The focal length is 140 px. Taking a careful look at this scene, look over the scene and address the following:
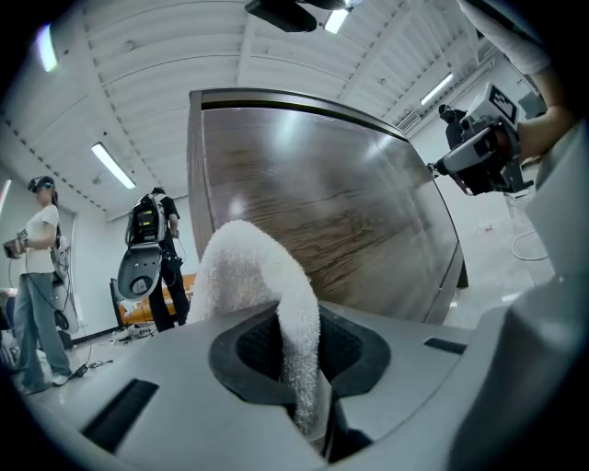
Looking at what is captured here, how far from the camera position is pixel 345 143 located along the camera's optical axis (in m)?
0.239

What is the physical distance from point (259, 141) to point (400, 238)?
0.275 m

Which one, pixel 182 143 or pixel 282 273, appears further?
pixel 182 143

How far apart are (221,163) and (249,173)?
0.121ft

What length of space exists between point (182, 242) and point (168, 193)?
1347 mm

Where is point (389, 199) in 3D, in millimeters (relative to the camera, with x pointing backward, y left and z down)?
(-230, -179, -65)

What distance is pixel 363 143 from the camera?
26.7cm

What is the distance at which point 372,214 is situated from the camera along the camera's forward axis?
0.648 ft

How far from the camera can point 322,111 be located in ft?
0.859

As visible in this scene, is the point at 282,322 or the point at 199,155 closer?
the point at 282,322

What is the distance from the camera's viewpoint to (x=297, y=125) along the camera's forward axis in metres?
0.210

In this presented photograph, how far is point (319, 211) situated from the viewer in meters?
0.165

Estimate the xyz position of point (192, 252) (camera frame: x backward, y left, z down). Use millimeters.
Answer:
(-2636, 2259, 425)

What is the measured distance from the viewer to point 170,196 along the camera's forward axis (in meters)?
2.665

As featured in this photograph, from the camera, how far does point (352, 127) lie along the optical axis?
27.7 cm

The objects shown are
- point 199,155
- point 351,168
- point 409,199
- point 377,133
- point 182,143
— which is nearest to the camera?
point 199,155

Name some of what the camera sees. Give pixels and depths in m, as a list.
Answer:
- cabinet door (322, 212): 0.166 m
- cloth (254, 275): 0.086 m

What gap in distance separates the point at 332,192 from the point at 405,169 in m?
0.318
